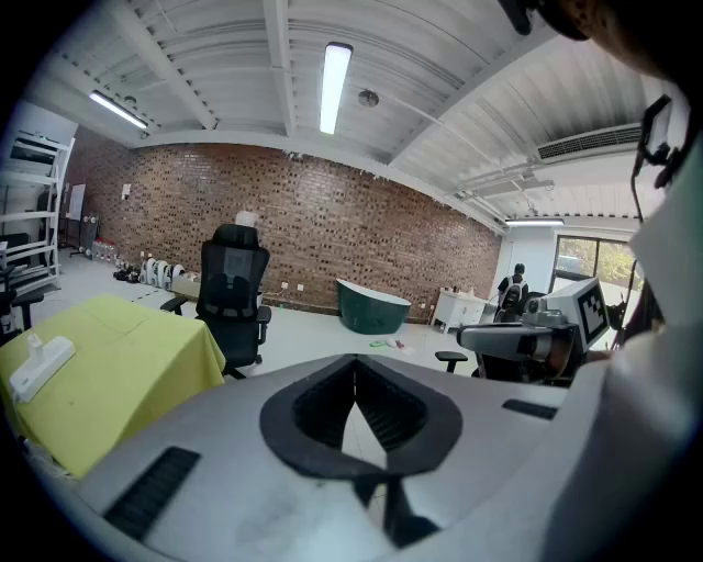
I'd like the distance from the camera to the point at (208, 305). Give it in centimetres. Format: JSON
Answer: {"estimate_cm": 97.9}
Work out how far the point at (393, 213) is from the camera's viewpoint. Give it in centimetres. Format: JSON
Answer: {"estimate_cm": 273.6}
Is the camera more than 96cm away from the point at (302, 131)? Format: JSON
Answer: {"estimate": true}
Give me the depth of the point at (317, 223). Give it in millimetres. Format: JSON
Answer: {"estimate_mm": 2478}
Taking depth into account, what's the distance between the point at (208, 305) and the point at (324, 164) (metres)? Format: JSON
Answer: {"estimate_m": 2.495}
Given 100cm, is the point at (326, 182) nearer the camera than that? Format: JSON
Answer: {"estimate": false}
